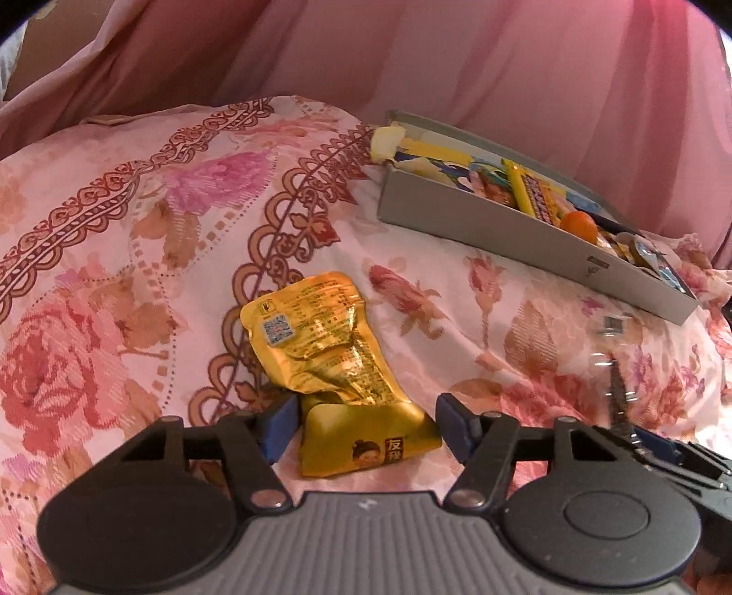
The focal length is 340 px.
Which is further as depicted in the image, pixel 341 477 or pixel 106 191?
pixel 106 191

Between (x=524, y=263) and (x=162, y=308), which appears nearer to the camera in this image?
(x=162, y=308)

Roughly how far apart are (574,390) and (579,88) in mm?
503

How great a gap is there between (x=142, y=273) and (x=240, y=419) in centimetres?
12.6

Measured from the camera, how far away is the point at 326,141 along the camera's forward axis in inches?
9.99

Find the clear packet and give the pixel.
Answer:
(615, 366)

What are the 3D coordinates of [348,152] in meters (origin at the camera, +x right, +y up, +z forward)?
(-0.017, 0.137, 0.258)

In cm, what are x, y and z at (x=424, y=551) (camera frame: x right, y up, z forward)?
(0.9, -3.9, 4.7)

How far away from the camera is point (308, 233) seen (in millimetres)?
185

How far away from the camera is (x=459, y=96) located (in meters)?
0.453

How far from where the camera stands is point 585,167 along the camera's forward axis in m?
0.488

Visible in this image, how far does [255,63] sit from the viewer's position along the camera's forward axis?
14.66 inches

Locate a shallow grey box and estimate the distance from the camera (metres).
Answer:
(503, 228), 0.202 metres

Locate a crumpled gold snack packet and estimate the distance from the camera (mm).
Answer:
(336,366), 140 mm

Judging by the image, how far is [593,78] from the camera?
354 millimetres

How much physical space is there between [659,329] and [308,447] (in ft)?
1.055

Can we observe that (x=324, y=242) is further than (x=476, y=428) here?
Yes

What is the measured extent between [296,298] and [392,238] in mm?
79

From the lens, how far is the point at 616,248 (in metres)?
0.239

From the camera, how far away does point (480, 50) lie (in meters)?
0.390

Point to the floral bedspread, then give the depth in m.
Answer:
[114, 274], 0.156 m
